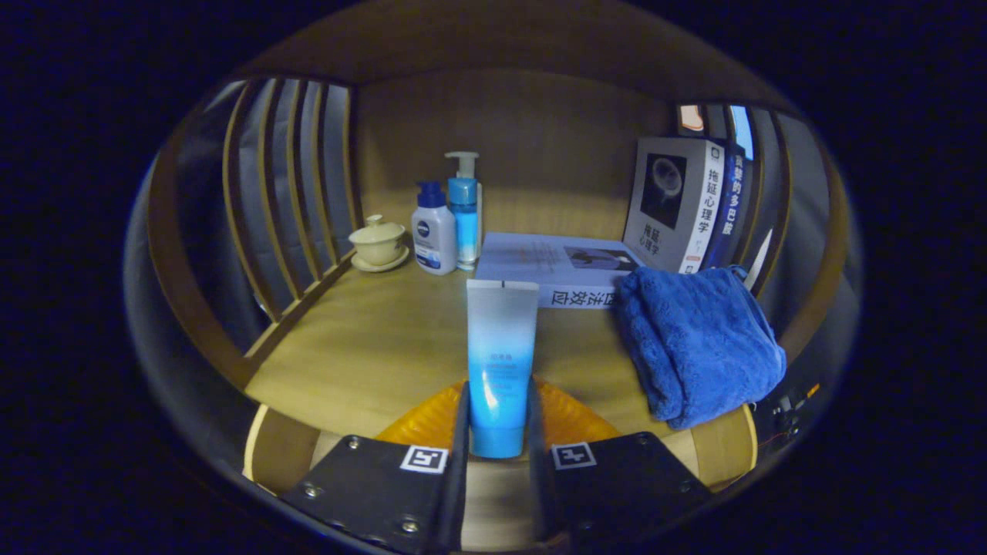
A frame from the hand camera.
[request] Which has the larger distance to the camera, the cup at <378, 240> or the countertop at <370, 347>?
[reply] Looks like the cup.
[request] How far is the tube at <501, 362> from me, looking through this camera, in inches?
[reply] Estimated at 4.9 in.
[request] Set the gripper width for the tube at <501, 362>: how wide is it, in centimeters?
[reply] Probably around 3.4 cm.
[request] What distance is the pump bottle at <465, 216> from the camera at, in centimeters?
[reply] Looks like 30.6 cm.
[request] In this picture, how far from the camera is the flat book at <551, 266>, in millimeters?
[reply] Close to 298 mm.
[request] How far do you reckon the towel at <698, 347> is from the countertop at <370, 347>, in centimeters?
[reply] It comes to 28.0 cm.
